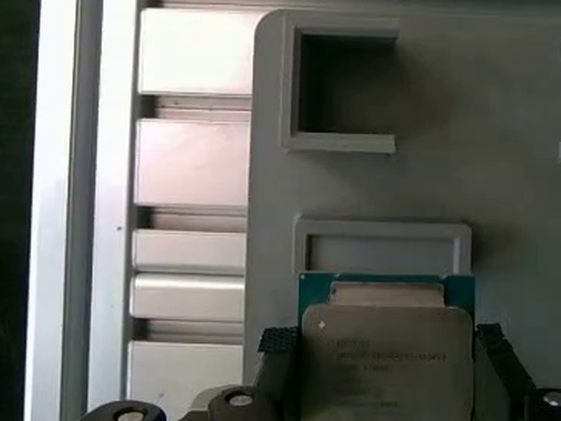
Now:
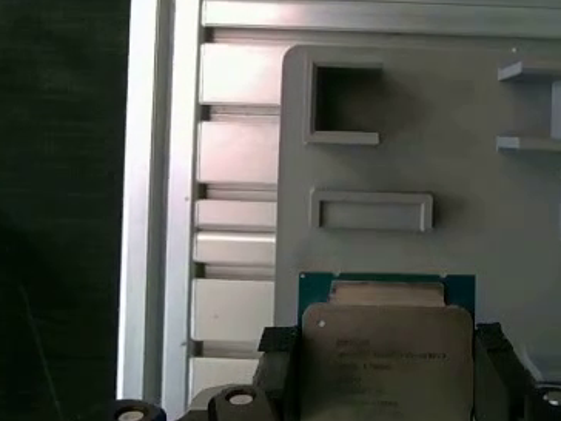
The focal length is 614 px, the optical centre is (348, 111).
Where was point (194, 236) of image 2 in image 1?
[132, 282]
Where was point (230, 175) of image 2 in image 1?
[182, 194]
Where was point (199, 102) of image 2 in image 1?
[138, 91]
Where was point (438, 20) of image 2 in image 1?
out of view
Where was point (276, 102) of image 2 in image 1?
[247, 92]
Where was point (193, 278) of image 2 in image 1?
[129, 339]
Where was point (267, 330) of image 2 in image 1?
on the gripper
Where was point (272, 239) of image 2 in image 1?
[239, 286]
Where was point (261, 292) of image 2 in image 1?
[225, 353]
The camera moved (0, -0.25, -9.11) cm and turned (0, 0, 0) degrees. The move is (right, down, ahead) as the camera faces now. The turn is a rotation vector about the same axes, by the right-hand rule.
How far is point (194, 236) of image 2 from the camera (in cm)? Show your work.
In image 1: (132, 282)
Lens distortion: small
With the camera's turn undone = (132, 282) rotated by (0, 0, 0) degrees = (132, 282)
Parallax in x = 132 − 194 = -62 px
Pixels from centre = 132 − 348 = -216 px
Depth = (focal length × move right − pixels from centre × move ahead) / parallax = (614 × 0 − (-216) × (-9.11)) / (-62) = (0 − 1967.76) / (-62) = -1967.76 / (-62) = 31.7 cm
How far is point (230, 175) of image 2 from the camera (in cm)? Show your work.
In image 1: (182, 194)
Lens distortion: small
With the camera's turn undone = (182, 194) rotated by (0, 0, 0) degrees = (182, 194)
Parallax in x = 182 − 230 = -48 px
Pixels from centre = 182 − 348 = -166 px
Depth = (focal length × move right − pixels from centre × move ahead) / parallax = (614 × 0 − (-166) × (-9.11)) / (-48) = (0 − 1512.26) / (-48) = -1512.26 / (-48) = 31.5 cm
